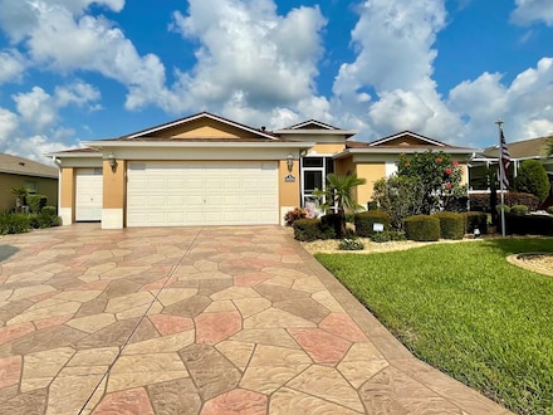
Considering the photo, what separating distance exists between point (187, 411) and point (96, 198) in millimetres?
14622

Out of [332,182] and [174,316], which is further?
[332,182]

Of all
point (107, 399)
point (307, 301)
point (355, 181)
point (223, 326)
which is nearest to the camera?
point (107, 399)

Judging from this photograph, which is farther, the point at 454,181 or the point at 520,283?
the point at 454,181

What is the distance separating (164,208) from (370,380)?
1101 cm

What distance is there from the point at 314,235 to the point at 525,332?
6249 mm

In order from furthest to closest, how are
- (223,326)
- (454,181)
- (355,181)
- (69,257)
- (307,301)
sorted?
(454,181) → (355,181) → (69,257) → (307,301) → (223,326)

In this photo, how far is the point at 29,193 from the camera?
16189 mm

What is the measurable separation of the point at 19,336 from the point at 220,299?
7.93ft

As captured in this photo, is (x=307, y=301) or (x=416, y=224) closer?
(x=307, y=301)

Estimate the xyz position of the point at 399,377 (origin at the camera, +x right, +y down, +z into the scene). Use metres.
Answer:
(1.07, 1.50, 3.02)

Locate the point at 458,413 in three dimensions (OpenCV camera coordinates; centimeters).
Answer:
(134, 152, 258)

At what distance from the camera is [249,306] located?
15.1 feet

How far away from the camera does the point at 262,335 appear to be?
3.75 metres

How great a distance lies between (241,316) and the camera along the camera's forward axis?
14.0 feet

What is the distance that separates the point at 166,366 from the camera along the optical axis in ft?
10.1

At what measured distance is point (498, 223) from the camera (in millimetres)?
11563

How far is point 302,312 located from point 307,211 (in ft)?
26.9

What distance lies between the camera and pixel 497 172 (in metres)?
12.5

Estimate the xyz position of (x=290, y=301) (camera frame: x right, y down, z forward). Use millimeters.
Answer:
(186, 1362, 4842)

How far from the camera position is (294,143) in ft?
41.5

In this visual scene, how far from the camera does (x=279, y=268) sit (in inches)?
259

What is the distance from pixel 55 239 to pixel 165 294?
7143mm
